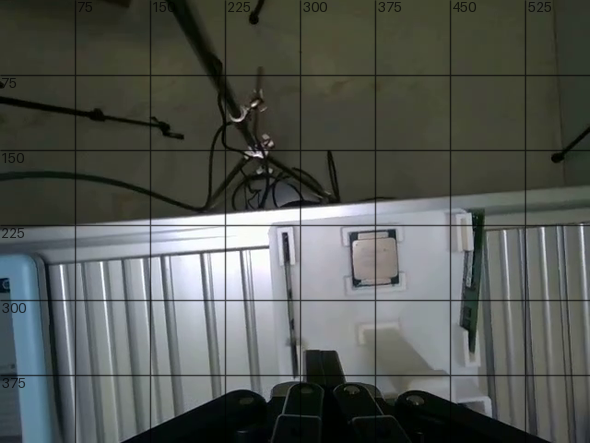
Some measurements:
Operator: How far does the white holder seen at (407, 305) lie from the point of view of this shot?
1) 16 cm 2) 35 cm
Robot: 2
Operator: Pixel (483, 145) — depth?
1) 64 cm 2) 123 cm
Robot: 2
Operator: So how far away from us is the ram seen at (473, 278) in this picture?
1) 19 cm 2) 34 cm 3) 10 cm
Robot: 2
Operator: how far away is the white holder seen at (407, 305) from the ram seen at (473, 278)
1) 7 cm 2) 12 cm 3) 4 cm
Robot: 1
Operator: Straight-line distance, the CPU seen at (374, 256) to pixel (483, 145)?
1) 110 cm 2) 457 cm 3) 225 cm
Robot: 1
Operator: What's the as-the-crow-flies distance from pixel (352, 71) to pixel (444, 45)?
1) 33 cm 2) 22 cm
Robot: 1
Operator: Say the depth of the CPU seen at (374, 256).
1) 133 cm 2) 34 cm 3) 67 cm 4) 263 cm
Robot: 2
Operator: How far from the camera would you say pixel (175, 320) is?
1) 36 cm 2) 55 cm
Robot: 1
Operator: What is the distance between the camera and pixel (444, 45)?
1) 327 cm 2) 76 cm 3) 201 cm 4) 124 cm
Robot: 4
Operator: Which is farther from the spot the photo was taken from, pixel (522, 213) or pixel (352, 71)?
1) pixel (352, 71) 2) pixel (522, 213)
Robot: 1
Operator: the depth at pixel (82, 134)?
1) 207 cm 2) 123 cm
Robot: 2
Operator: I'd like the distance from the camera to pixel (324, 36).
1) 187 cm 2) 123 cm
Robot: 2
